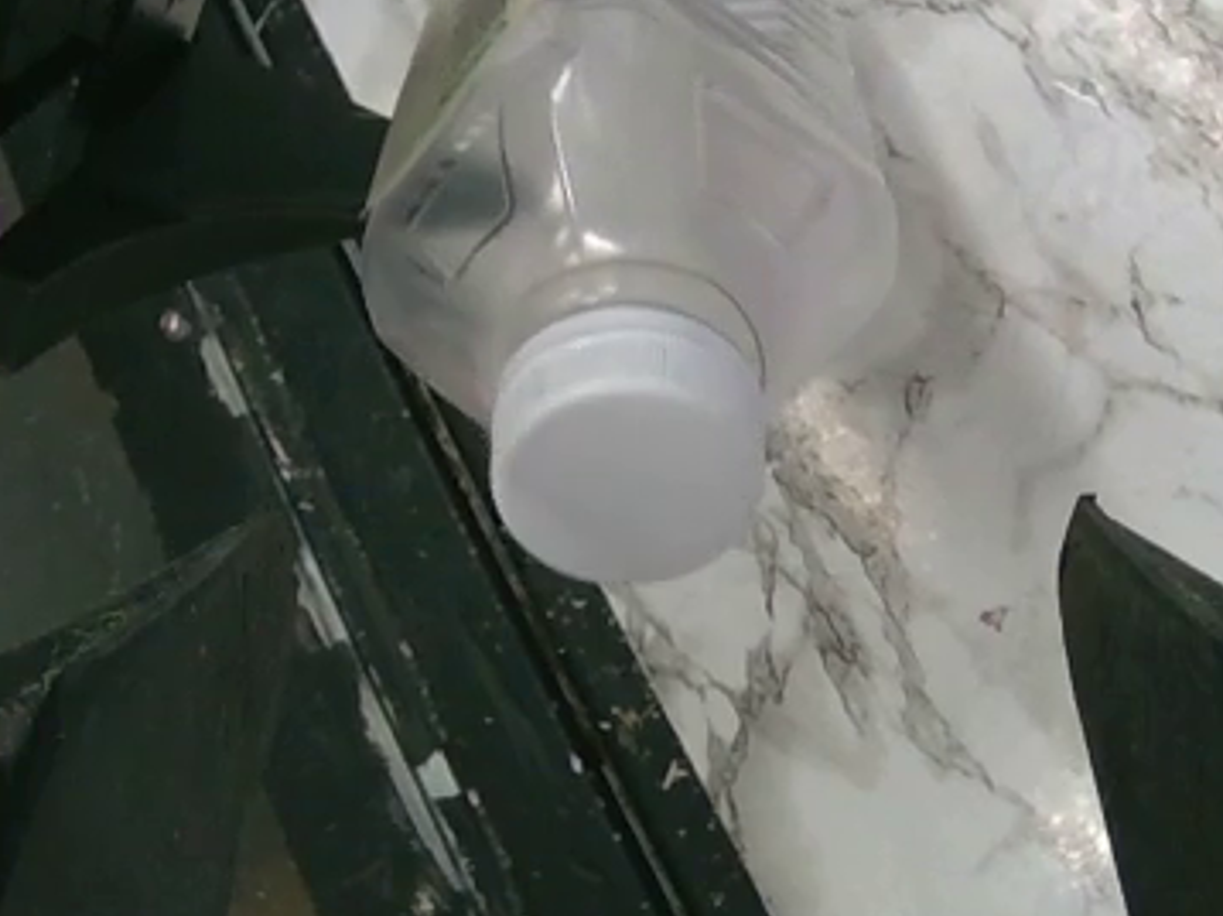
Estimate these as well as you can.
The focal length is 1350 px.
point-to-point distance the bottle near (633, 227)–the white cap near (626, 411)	3.6 cm
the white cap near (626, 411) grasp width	3.8 cm
